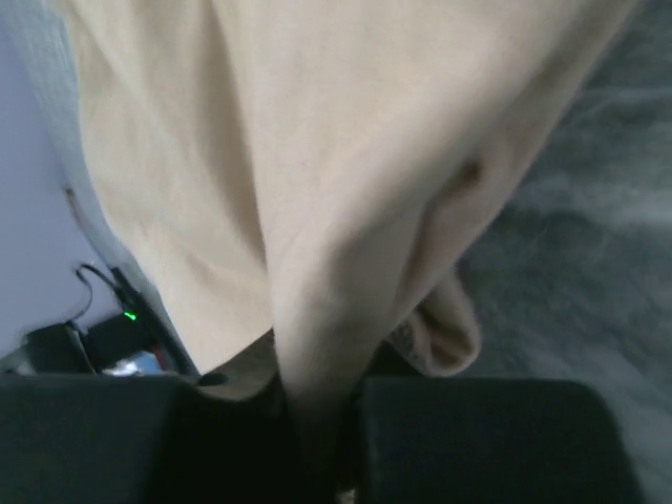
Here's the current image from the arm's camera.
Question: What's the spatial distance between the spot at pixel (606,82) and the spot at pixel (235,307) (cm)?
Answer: About 14.8 cm.

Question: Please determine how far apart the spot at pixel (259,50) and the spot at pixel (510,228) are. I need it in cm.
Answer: About 7.8 cm.

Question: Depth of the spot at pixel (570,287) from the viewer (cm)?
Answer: About 8.8 cm.

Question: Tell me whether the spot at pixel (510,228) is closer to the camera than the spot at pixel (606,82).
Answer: No.

